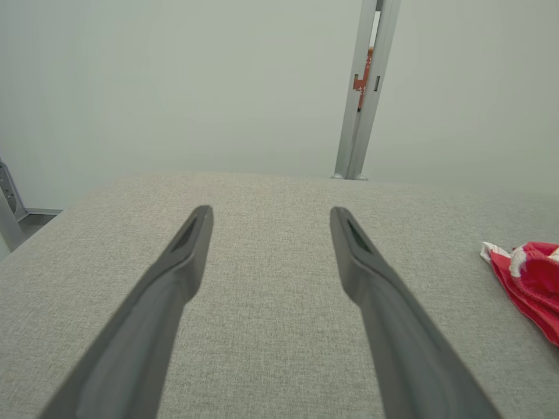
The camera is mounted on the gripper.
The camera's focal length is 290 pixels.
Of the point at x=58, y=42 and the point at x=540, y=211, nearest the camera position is the point at x=540, y=211.
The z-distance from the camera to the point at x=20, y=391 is 17 cm.
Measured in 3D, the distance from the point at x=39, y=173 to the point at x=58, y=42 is 38 cm.
